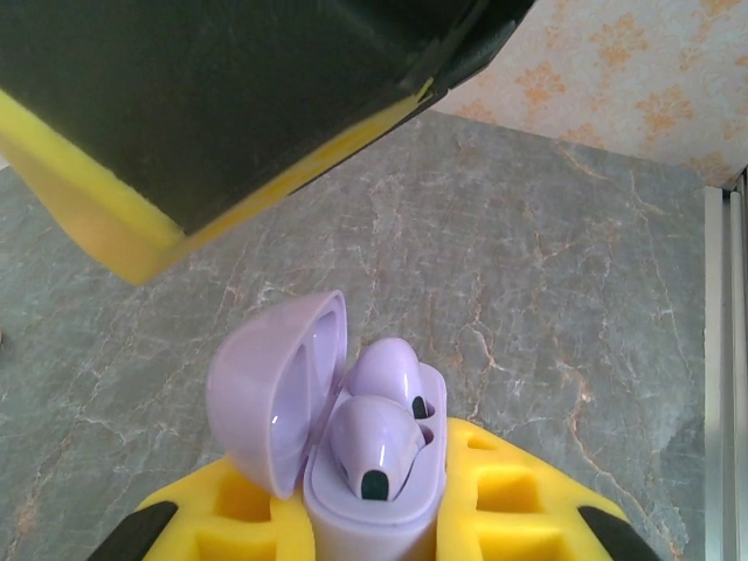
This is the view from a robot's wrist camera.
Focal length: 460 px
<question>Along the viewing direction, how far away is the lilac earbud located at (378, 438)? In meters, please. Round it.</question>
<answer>0.06 m</answer>
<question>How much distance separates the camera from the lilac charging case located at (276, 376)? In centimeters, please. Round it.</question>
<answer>6 cm</answer>
